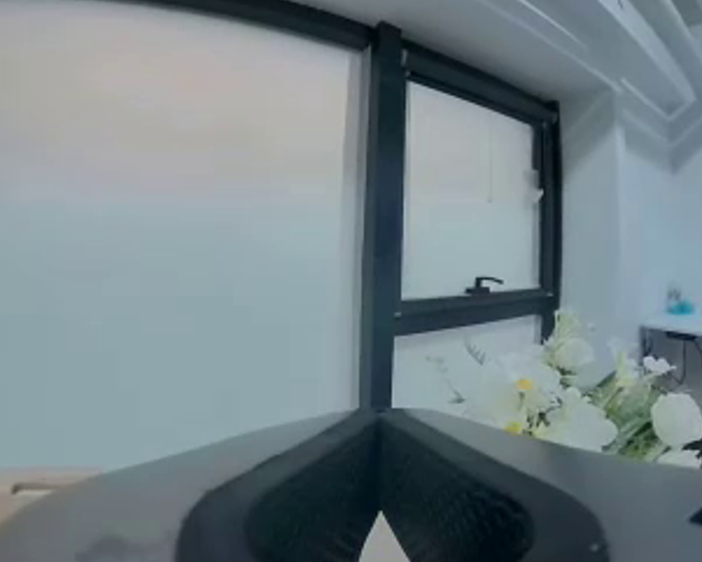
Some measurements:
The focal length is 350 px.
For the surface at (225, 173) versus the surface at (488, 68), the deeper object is the surface at (488, 68).
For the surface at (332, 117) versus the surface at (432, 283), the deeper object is the surface at (432, 283).
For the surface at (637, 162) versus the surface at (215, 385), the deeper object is the surface at (637, 162).
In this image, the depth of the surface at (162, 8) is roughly 67.0 centimeters.
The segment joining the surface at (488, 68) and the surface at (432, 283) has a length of 79.3 centimeters.
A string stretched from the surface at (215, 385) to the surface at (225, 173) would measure 52.9 centimeters.
